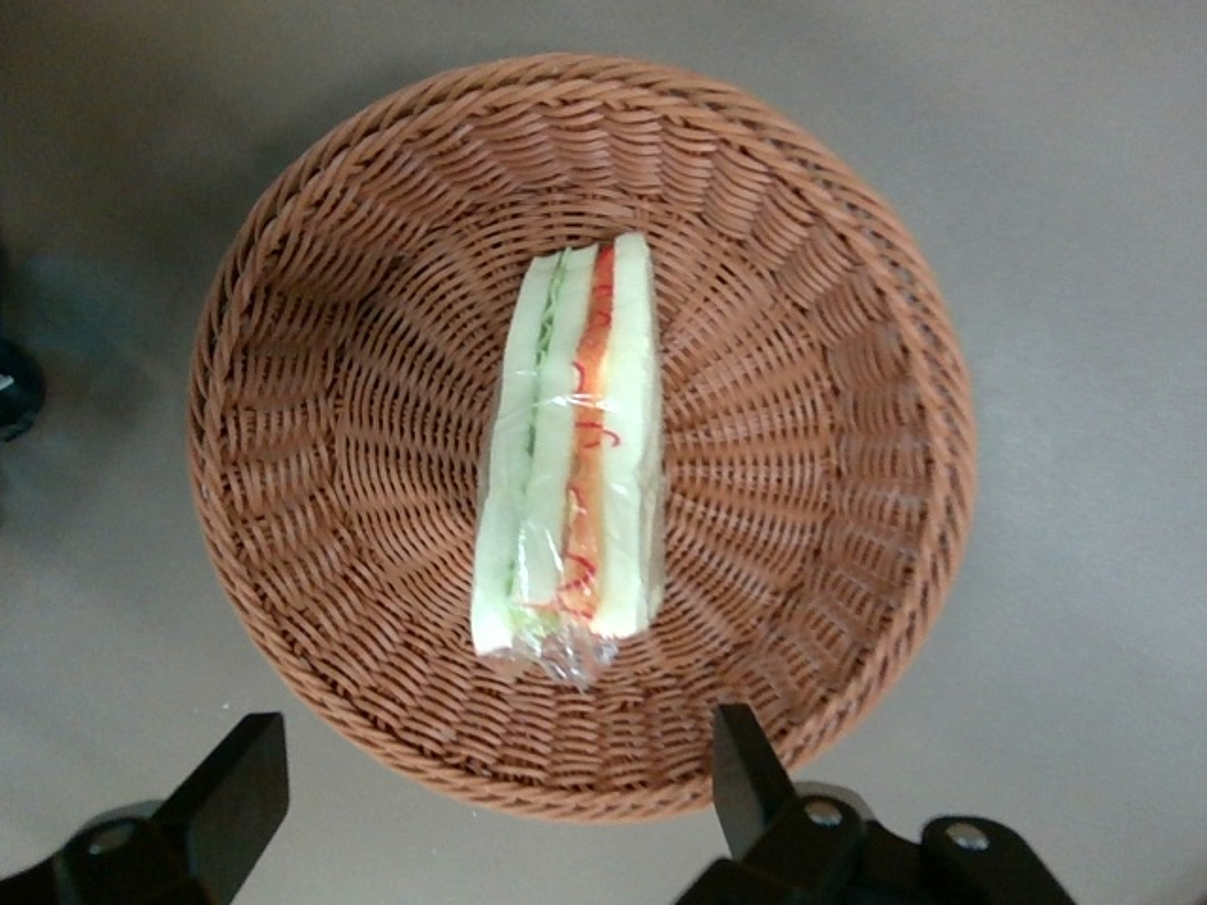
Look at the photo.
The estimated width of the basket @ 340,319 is 29.0 centimetres.
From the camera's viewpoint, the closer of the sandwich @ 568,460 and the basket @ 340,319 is the sandwich.
